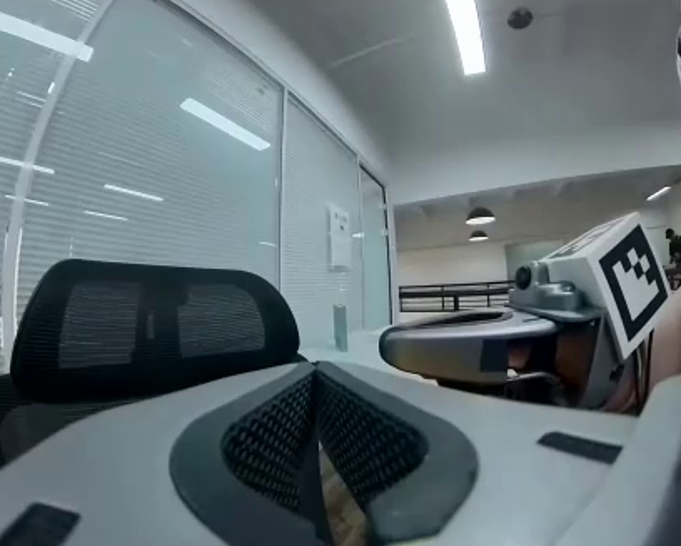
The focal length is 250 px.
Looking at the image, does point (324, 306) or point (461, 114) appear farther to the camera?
point (461, 114)

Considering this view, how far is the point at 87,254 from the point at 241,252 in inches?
23.52

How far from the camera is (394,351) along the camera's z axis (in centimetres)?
14.8

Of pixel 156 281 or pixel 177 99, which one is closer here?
pixel 156 281

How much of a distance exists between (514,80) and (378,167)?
2.012 metres

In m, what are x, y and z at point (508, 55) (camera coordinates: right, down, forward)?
(1.843, -2.197, 1.835)

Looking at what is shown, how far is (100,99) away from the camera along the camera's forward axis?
479mm

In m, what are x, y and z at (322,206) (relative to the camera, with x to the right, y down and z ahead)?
(-0.117, -0.458, 1.678)

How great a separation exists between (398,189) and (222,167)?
8.272ft

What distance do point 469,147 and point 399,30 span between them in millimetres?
1601

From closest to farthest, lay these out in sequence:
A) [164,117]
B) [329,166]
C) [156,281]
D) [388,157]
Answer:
[156,281] → [164,117] → [329,166] → [388,157]

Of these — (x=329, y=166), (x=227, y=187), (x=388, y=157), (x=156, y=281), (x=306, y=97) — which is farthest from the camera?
(x=388, y=157)

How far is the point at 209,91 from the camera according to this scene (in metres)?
0.857

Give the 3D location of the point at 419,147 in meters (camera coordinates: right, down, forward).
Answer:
(1.024, -1.547, 2.876)

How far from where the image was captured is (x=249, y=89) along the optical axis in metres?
1.073

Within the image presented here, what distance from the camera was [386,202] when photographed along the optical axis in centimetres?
305.6

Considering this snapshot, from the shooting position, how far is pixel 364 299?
88.50 inches

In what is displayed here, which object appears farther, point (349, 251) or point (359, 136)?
point (359, 136)

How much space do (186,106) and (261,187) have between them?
1.677ft

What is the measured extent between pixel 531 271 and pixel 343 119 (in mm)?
2324

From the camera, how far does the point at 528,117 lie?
230.2 centimetres

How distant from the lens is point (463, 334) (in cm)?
13.2

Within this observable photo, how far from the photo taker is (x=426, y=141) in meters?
2.834
